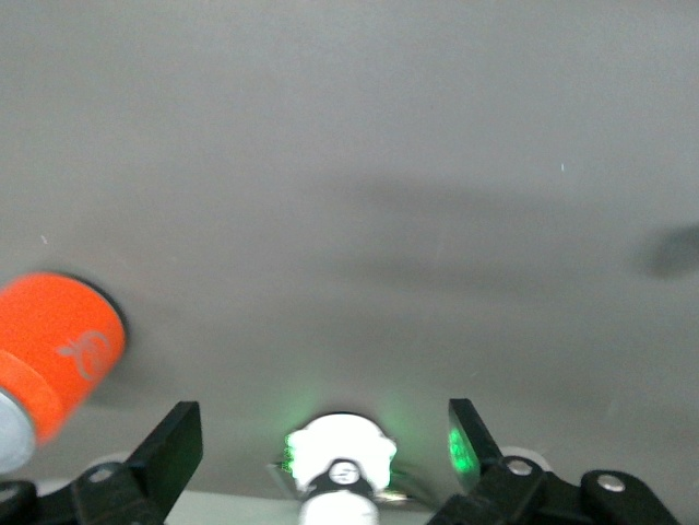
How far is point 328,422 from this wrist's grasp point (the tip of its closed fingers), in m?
0.604

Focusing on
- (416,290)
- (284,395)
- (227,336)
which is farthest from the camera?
(284,395)

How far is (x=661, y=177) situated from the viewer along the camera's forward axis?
0.551m

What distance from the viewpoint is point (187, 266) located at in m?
0.621

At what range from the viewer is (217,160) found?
1.815 ft

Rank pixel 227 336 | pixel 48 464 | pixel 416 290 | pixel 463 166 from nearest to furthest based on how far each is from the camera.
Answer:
pixel 463 166 → pixel 416 290 → pixel 227 336 → pixel 48 464

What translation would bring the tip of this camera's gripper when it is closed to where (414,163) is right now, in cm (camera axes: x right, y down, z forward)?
(9.0, -19.7, 38.6)

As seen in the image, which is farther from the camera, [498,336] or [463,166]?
[498,336]

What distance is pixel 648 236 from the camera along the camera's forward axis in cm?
58.6

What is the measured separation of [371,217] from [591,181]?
0.294 m

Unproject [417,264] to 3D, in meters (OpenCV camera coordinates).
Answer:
(0.094, -0.004, 0.612)

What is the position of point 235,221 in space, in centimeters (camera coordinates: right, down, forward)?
(-16.4, -6.4, 58.9)

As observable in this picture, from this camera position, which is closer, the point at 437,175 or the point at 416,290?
the point at 437,175

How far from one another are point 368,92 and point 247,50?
0.495 feet

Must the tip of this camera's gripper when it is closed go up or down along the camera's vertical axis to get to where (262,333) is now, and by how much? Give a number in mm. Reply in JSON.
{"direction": "down", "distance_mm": 42}

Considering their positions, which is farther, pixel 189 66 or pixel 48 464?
pixel 48 464

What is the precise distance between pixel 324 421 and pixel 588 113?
60.9 cm

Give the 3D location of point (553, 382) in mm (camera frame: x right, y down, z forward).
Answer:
(333, 191, 700)

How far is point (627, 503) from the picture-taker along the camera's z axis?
0.296 ft

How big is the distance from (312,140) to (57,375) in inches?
17.11

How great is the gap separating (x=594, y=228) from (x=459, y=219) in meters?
0.189

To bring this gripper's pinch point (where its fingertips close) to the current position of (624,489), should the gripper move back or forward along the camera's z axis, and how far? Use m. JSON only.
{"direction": "back", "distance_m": 0.071}

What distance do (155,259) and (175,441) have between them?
54.4 centimetres

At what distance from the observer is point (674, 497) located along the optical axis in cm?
81.5

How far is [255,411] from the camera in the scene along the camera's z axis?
2.435 feet

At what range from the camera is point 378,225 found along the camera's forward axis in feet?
1.930

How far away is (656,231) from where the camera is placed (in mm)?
583
